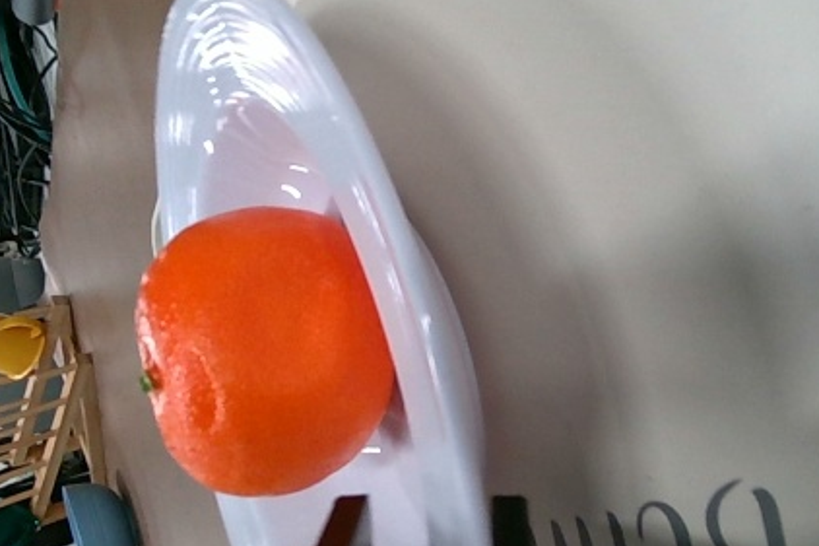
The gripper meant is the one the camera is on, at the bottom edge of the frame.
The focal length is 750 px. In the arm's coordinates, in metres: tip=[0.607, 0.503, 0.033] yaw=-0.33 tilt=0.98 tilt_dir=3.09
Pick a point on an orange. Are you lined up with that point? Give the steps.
Orange: pixel (262, 346)
Going straight down, the gripper lands at: (526, 489)
Error right in the picture ≈ -0.031 m
Error up in the picture ≈ 0.039 m
Picture right, in the arm's axes = (cos(yaw), sin(yaw)) = (cos(-0.33), sin(-0.33)) = (0.946, -0.324)
Picture up, in the arm's axes = (-sin(yaw), cos(yaw)) = (0.324, 0.946)
Move = error right × picture right + error up × picture up = -0.031 × (0.946, -0.324) + 0.039 × (0.324, 0.946) = (-0.017, 0.047) m
Target = tip + move = (0.607, 0.503) + (-0.017, 0.047) = (0.590, 0.550) m
Distance to move = √((-0.017)² + 0.047²) = 0.050 m
Lined up (within 0.02 m)? 0.050 ≥ 0.02, so no
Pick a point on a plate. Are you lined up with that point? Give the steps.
Plate: pixel (224, 47)
Going straight down, the gripper lands at: (526, 489)
Error right in the picture ≈ -0.078 m
Error up in the picture ≈ 0.099 m
Picture right, in the arm's axes = (cos(yaw), sin(yaw)) = (cos(-0.33), sin(-0.33)) = (0.946, -0.324)
Picture up, in the arm's axes = (-sin(yaw), cos(yaw)) = (0.324, 0.946)
Move = error right × picture right + error up × picture up = -0.078 × (0.946, -0.324) + 0.099 × (0.324, 0.946) = (-0.042, 0.119) m
Target = tip + move = (0.607, 0.503) + (-0.042, 0.119) = (0.565, 0.622) m
Distance to move = √((-0.042)² + 0.119²) = 0.126 m
Lined up (within 0.02 m)? 0.126 ≥ 0.02, so no
